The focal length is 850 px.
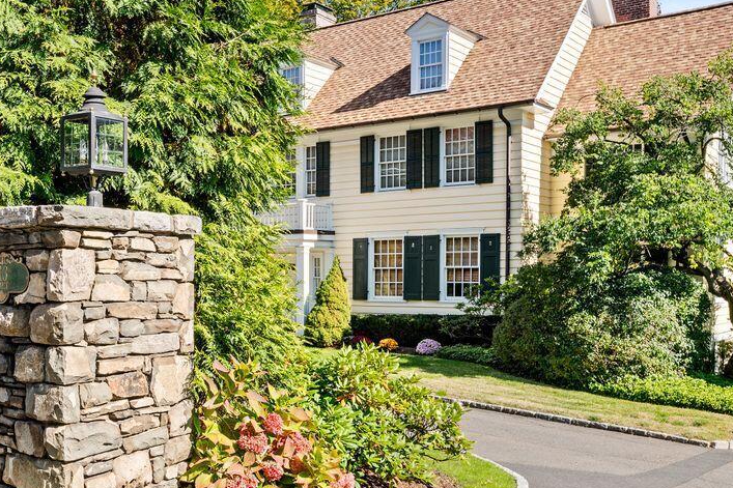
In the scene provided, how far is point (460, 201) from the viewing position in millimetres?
20886

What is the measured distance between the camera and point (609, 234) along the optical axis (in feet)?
51.5

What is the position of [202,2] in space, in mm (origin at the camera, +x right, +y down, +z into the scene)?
(-1554, -2270, 8068)

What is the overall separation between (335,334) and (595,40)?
34.3 feet

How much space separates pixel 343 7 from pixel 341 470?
3163 cm

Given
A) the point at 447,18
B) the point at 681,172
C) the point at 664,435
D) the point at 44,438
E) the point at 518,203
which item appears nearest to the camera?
the point at 44,438

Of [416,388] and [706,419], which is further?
[706,419]

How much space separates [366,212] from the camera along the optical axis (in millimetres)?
22206

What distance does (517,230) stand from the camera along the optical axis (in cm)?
2014

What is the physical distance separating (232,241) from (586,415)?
25.1 ft

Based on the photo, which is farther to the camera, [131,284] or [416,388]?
[416,388]

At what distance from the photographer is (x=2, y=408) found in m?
5.18

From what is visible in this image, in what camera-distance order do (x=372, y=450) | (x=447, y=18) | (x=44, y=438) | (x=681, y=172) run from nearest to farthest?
1. (x=44, y=438)
2. (x=372, y=450)
3. (x=681, y=172)
4. (x=447, y=18)

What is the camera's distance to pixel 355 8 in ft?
118

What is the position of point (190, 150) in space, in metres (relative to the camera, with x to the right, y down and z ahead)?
(-1.60, -0.84, 7.63)

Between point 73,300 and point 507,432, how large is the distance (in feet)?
28.1

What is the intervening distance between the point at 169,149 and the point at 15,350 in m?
3.02

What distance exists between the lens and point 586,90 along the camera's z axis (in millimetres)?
21647

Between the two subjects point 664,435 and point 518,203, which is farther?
point 518,203

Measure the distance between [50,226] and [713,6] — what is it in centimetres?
2144

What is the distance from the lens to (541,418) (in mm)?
13402

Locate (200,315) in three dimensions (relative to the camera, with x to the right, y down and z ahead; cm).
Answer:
(-146, 63, 734)

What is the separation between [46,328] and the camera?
4.89 meters
